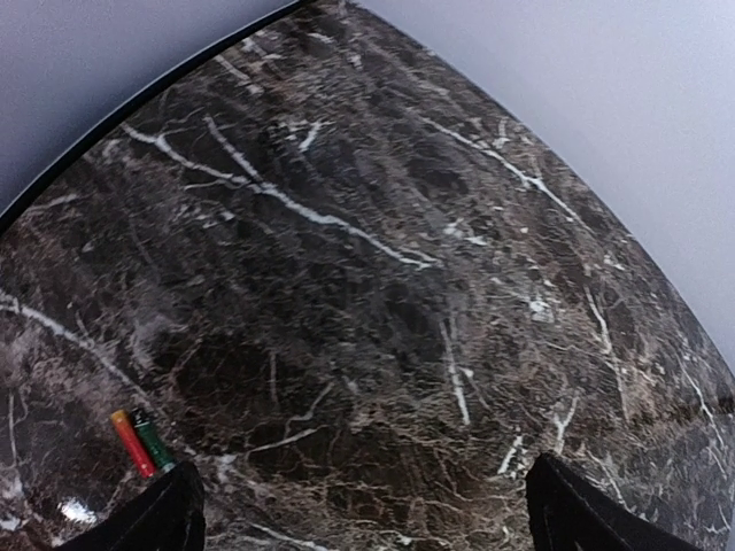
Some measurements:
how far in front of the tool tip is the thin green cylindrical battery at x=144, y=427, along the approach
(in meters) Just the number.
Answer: 0.082
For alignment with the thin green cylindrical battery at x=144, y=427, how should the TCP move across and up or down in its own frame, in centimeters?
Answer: 13.0 to the left and 7.5 down
